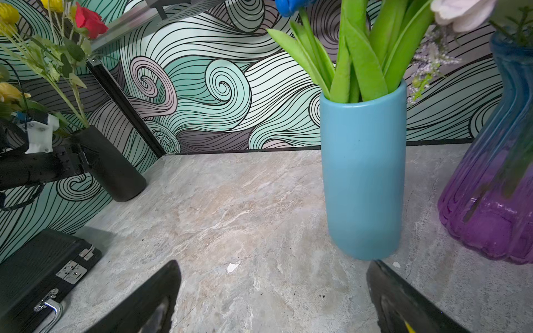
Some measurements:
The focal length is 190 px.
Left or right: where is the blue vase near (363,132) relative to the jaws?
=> For the blue vase near (363,132), it's right.
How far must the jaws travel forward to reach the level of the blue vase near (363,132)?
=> Something like 98 millimeters.
